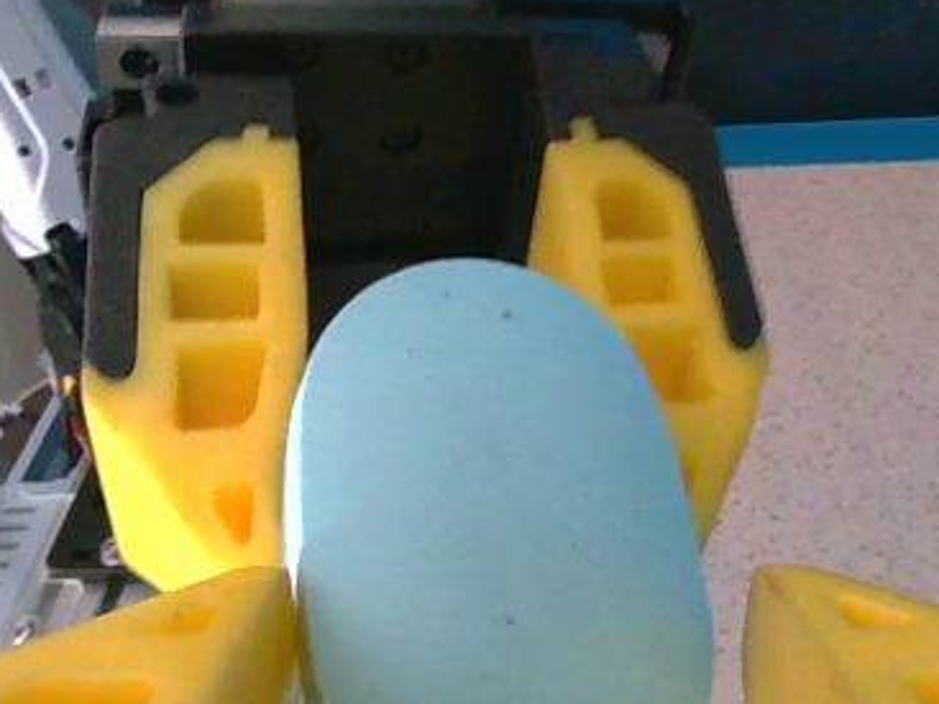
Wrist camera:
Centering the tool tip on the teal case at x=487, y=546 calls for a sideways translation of 0.3 cm left.
